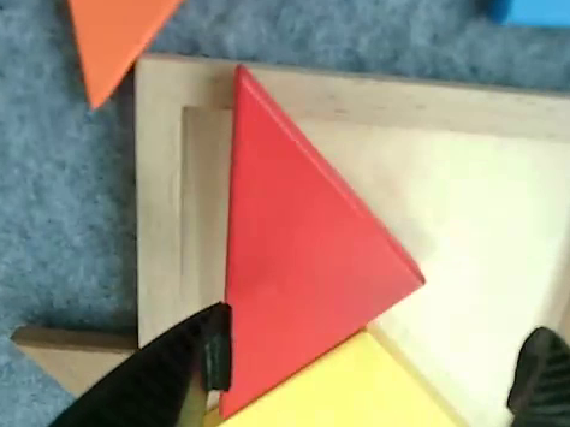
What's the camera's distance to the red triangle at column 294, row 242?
About 12.4cm.
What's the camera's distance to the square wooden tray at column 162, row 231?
About 12.7cm.
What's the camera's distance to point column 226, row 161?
About 12.6cm.
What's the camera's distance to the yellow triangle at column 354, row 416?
About 15.0cm.
